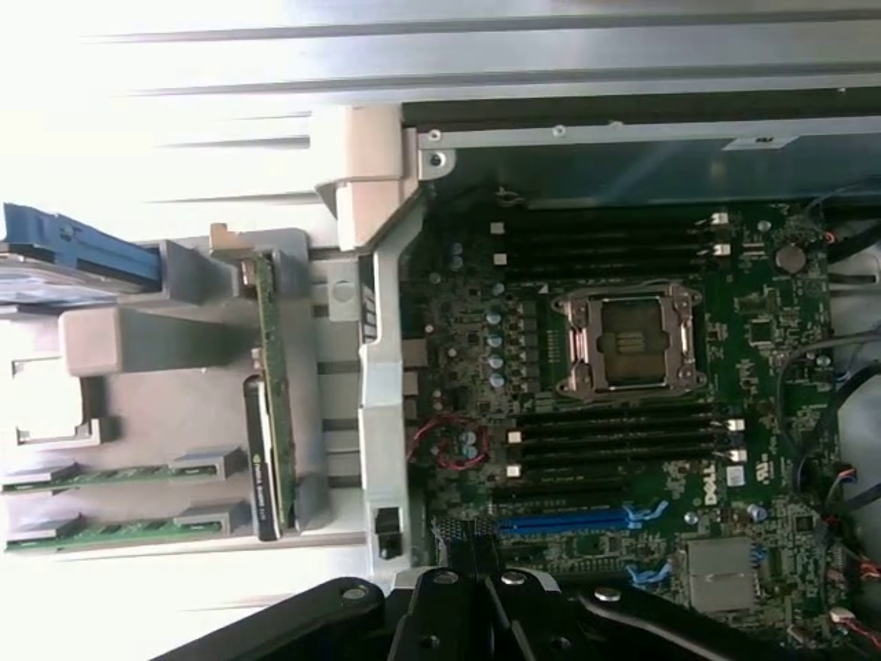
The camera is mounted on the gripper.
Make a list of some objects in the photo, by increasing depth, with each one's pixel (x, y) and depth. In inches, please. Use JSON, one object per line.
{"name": "green RAM stick", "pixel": [214, 464], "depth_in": 13.7}
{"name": "green RAM stick", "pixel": [197, 522], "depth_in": 13.7}
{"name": "green motherboard", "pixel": [596, 384], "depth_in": 14.0}

